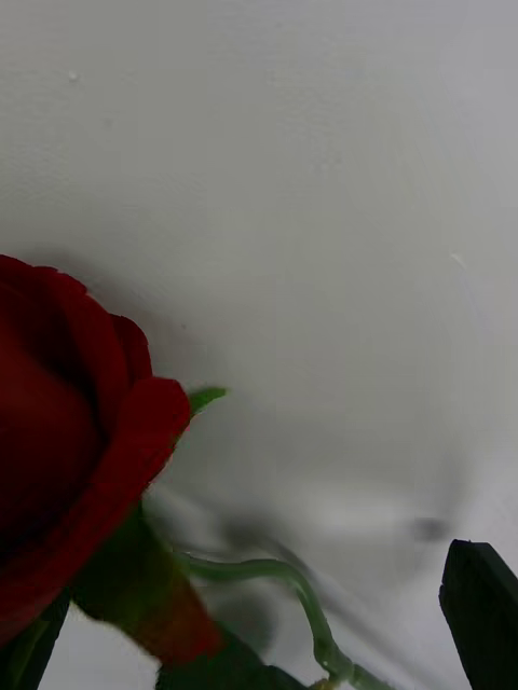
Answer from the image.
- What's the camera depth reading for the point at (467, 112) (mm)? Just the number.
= 79
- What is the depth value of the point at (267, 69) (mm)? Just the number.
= 76
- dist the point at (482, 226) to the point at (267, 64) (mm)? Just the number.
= 53
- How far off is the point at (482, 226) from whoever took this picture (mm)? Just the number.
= 86
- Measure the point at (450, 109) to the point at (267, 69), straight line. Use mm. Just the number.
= 35
